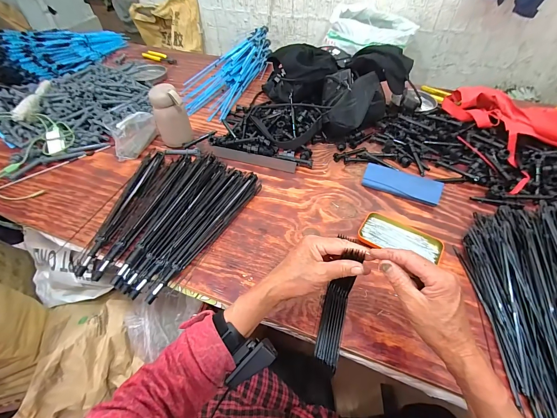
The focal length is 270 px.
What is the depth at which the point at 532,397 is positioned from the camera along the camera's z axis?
0.361 metres

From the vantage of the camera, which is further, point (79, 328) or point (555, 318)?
point (79, 328)

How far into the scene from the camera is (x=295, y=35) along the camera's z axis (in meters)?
1.647

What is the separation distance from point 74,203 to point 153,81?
560 millimetres

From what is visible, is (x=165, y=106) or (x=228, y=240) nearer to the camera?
(x=228, y=240)

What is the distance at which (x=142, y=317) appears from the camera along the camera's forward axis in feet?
2.329

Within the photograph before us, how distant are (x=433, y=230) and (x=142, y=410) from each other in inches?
21.28

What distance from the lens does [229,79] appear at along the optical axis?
35.36 inches

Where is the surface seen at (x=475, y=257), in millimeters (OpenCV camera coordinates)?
(349, 85, 485)

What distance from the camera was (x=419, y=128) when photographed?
0.705 meters

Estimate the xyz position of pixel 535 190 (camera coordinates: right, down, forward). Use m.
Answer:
(0.540, -0.038, 0.574)

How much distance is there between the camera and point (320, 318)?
44.1 cm

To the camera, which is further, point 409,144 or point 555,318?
point 409,144

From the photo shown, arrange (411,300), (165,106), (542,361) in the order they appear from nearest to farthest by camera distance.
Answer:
(411,300)
(542,361)
(165,106)

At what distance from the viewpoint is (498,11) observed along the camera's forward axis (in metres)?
1.228

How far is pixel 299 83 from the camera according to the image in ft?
2.505

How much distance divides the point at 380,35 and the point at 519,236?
1170 mm

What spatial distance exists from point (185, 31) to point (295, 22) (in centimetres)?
72.9

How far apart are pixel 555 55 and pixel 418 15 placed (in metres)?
0.631

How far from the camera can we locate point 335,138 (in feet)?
2.294

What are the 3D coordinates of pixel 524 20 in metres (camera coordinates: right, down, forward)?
(1.100, -0.843, 1.225)

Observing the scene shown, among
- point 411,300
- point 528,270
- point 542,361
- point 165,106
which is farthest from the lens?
point 165,106

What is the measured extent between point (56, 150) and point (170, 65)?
0.574 m
